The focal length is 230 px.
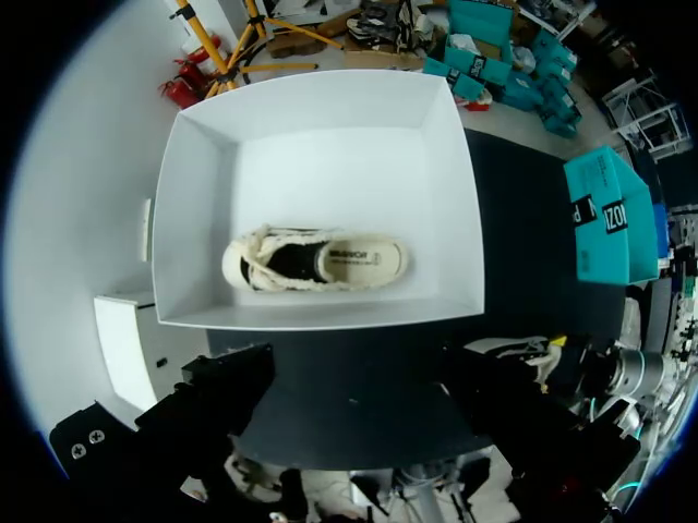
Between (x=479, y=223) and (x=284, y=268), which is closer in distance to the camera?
(x=479, y=223)

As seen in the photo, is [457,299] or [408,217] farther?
[408,217]

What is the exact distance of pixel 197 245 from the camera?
0.970 feet

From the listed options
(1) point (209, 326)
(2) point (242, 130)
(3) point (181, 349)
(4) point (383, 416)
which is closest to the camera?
(1) point (209, 326)

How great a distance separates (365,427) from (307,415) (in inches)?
4.28

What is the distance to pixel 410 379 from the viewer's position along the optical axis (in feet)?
1.136

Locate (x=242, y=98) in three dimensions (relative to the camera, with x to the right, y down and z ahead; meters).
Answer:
(-0.154, -0.230, 0.221)

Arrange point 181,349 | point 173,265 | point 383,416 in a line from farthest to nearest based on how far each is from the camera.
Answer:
1. point 181,349
2. point 383,416
3. point 173,265

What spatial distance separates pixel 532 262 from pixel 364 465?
53.1 cm

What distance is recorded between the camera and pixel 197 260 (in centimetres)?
29.6

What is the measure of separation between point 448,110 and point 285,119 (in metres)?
0.242

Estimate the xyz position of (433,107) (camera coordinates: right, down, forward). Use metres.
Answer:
(0.113, -0.233, 0.262)

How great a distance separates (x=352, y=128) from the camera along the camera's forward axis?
33.8 centimetres

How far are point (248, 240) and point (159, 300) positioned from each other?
0.143m

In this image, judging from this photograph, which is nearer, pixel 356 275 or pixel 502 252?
pixel 356 275

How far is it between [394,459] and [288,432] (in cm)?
22.2

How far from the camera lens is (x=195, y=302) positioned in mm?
284

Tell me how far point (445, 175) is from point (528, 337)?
13.82 inches

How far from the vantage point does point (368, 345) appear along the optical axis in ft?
1.131

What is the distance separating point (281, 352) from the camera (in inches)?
13.50

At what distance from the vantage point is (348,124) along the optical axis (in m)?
0.329

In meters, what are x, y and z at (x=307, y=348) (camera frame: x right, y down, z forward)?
(-0.077, 0.127, 0.343)

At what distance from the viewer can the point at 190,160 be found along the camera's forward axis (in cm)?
25.3
